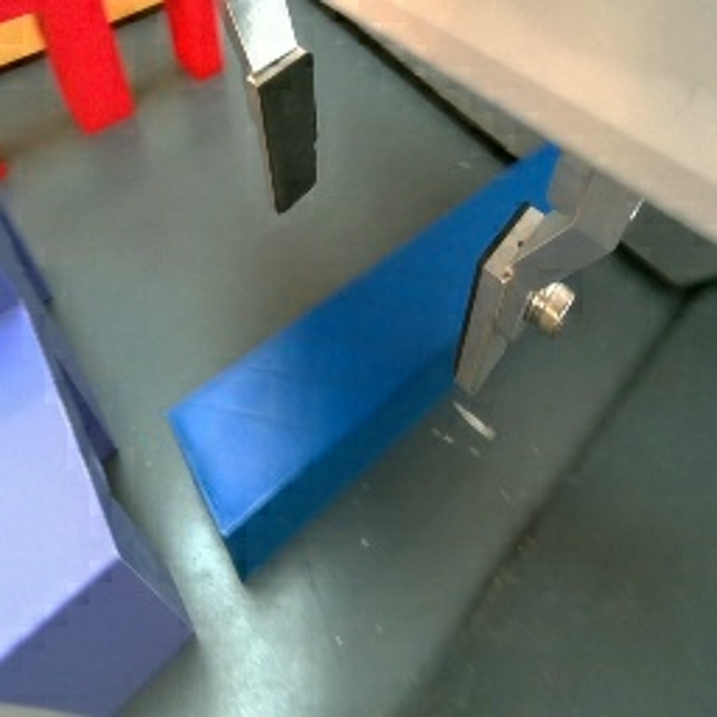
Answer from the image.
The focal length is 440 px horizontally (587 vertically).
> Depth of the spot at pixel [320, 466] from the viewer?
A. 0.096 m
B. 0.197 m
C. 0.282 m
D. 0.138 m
D
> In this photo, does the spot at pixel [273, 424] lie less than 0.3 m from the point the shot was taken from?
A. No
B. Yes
B
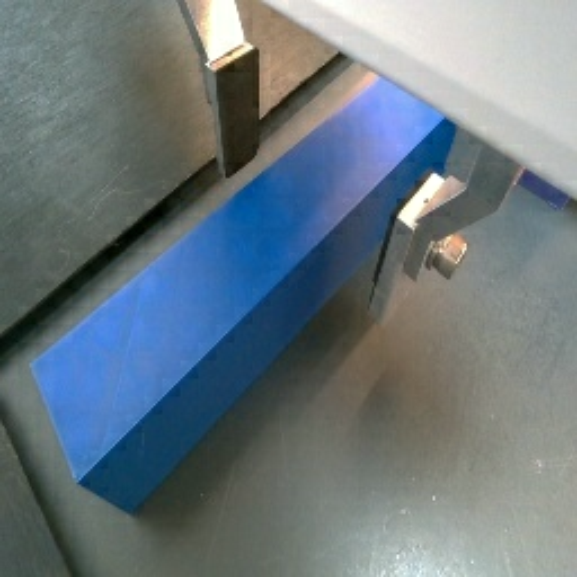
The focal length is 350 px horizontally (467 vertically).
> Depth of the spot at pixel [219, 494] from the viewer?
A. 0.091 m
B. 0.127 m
B
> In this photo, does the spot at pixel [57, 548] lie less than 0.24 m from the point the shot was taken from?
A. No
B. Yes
B
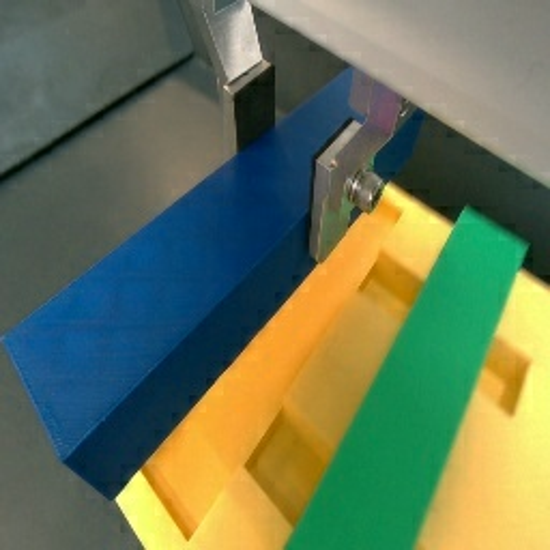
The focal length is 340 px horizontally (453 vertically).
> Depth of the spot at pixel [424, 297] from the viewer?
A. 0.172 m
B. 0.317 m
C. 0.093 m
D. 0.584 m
A
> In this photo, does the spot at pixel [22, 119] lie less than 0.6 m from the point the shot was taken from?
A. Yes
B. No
A
